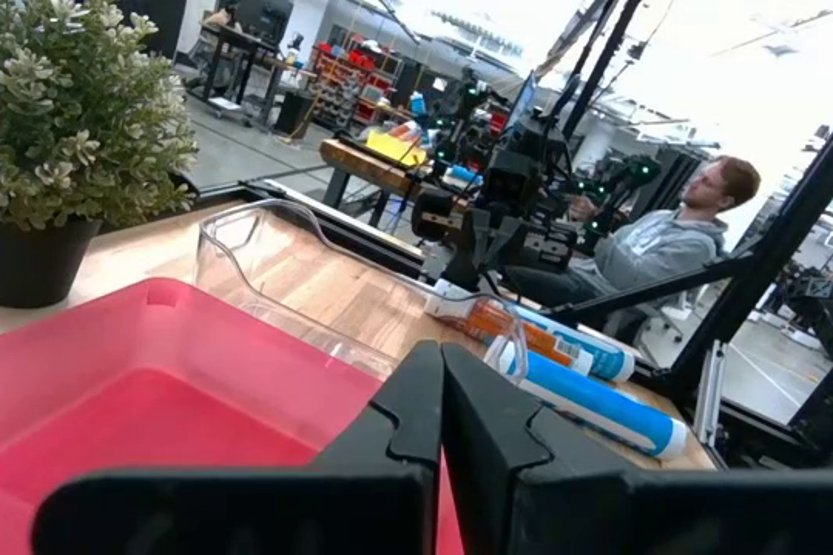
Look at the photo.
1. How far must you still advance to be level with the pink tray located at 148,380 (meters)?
Approximately 0.206 m.
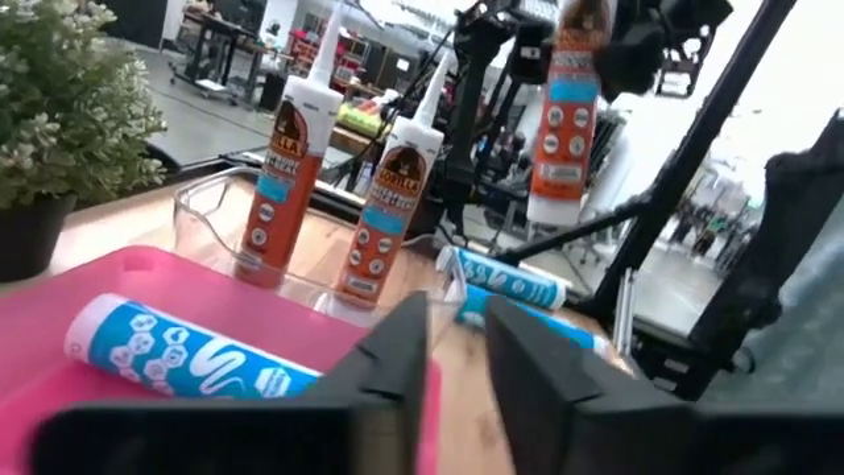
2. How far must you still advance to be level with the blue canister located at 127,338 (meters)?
Approximately 0.140 m.
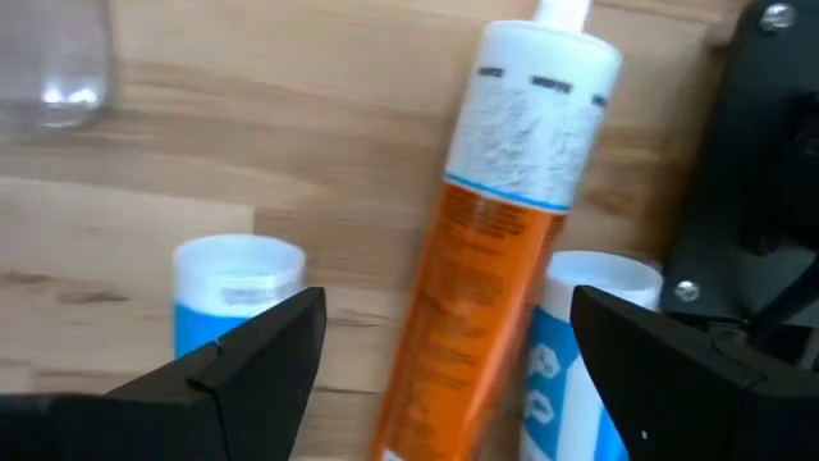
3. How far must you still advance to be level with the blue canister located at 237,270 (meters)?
Approximately 0.038 m.
